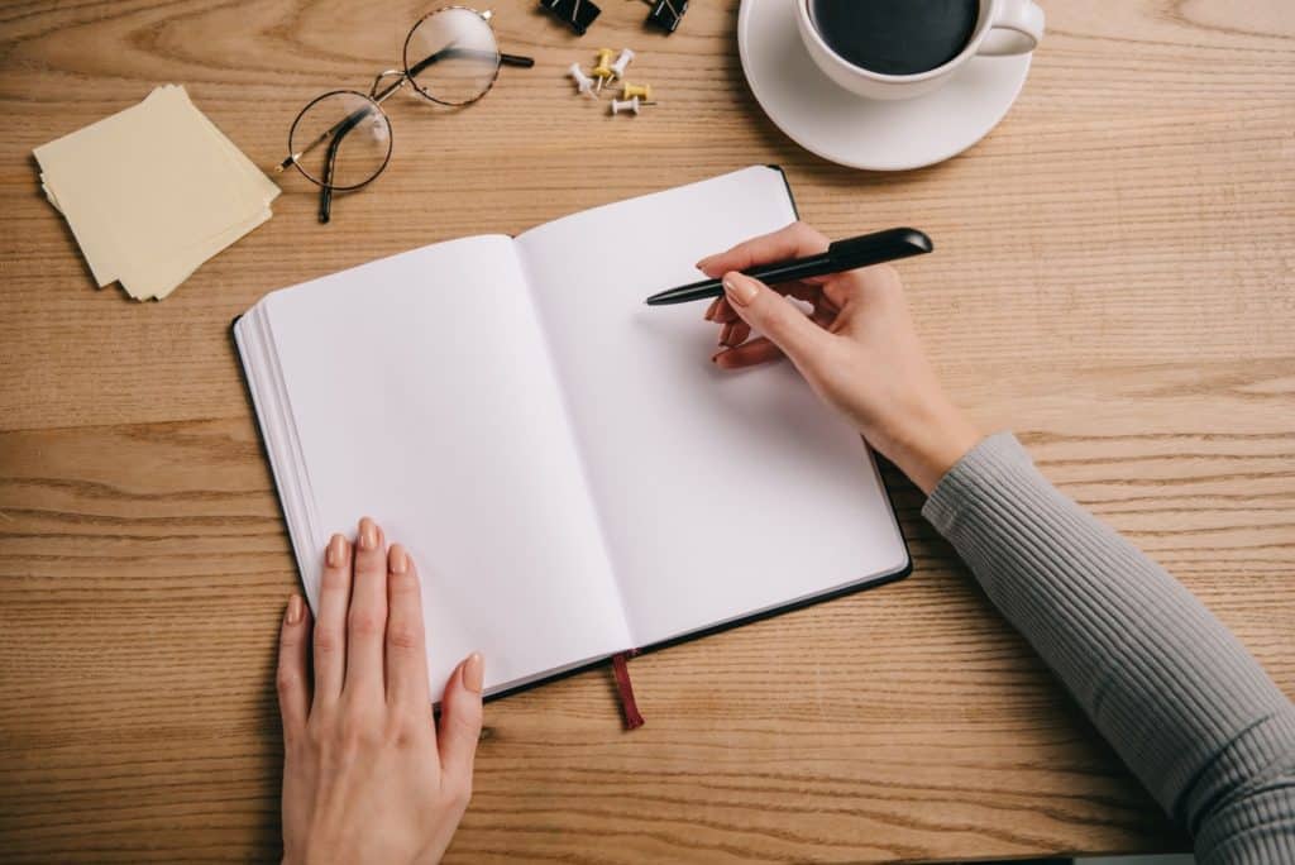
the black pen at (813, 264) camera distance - 48.0 centimeters
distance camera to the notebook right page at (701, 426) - 51.1 centimeters
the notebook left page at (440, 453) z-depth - 50.9 centimeters
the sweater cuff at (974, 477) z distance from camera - 47.8 centimeters
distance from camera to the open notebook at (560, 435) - 51.3 centimeters
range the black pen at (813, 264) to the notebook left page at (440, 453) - 19.6 centimeters
